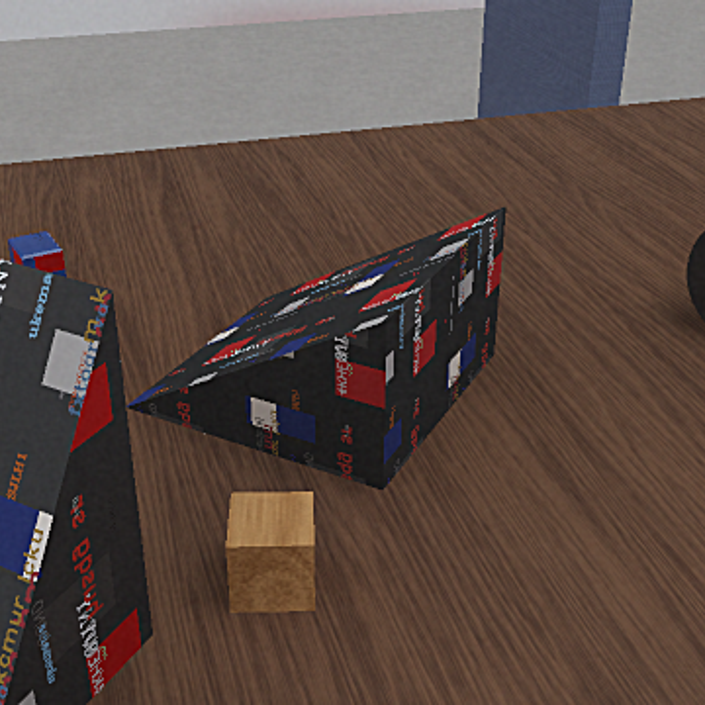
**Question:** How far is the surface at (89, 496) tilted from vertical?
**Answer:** Around 0 deg.

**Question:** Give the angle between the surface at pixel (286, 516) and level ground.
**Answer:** Around 0 deg.

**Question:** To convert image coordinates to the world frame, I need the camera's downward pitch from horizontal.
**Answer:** Around 30 deg.

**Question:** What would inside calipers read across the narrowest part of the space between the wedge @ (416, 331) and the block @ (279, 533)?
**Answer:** Around 0.04 meters.

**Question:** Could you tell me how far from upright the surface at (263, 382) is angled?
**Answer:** Around 0 deg.

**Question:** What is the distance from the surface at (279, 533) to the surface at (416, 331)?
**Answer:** Around 0.09 meters.

